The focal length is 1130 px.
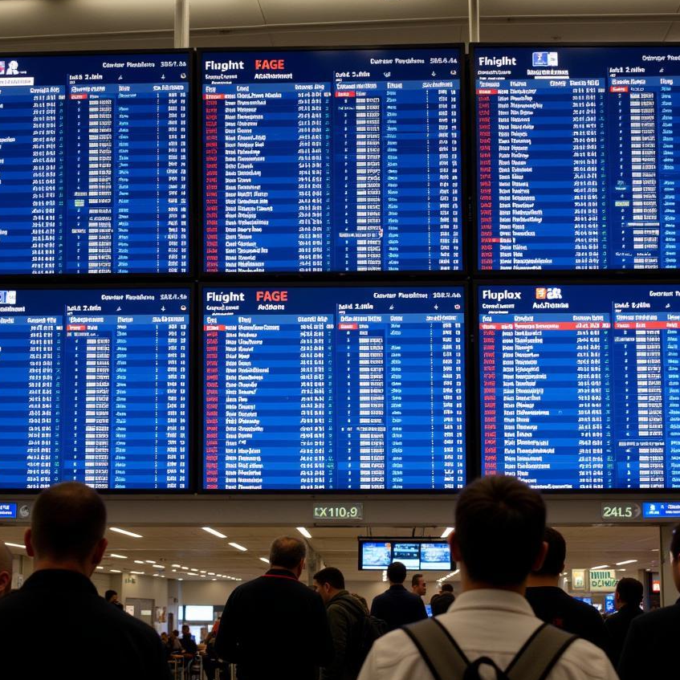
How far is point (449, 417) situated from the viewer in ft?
18.6

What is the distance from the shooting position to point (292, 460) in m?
5.69

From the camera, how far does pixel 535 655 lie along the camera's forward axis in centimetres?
183

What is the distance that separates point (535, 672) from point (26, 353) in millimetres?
4521

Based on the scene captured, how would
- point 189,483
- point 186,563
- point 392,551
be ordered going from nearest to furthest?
1. point 189,483
2. point 392,551
3. point 186,563

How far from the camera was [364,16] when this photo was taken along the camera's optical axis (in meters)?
7.88

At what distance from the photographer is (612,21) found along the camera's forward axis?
26.2 ft

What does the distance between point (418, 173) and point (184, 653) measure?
23.8 m

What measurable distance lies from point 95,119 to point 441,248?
6.42ft

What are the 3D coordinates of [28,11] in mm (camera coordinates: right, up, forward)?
(-2122, 2237, 7713)

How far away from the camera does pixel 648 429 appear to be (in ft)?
18.5

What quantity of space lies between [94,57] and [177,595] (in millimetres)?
55944

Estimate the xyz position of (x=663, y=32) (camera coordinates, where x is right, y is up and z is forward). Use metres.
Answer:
(2.37, 2.25, 8.29)

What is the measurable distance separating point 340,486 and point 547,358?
1226 millimetres

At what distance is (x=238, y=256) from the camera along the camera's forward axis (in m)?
5.86

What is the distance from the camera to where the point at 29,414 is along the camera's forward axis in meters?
5.80

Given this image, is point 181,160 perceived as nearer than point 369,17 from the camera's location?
Yes

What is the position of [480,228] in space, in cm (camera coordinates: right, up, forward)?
(72, 57, 581)

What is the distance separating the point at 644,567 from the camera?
29.0 meters

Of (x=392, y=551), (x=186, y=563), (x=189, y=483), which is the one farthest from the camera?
(x=186, y=563)

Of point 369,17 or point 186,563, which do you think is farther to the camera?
point 186,563

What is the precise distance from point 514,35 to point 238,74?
3.06m

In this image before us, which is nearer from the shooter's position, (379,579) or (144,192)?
(144,192)
